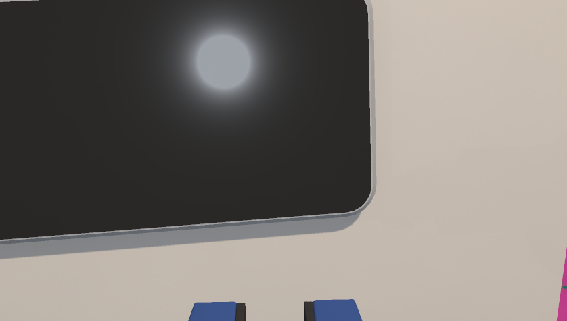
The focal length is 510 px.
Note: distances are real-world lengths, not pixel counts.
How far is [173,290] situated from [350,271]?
58mm

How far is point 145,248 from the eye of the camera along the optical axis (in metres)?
0.16

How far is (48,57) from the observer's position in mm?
139

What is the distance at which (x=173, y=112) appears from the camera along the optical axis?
0.475 ft

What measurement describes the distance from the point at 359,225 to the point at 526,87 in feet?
0.22

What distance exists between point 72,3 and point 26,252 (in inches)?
3.03

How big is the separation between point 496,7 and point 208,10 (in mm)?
86

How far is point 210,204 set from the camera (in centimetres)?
15.1

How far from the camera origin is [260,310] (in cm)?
16.8

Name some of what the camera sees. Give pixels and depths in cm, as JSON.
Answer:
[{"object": "phone", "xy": [181, 113], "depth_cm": 14.5}]

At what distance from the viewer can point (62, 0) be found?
0.447 feet

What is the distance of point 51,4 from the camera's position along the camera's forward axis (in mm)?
136

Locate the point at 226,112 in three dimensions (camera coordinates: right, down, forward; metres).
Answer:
(-0.016, -0.014, 0.146)

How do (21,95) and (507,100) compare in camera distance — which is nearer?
(21,95)

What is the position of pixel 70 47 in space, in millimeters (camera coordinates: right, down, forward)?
(-58, -31, 139)

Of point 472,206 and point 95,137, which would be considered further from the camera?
point 472,206

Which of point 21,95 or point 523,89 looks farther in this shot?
point 523,89

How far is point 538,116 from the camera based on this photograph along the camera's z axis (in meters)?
0.16
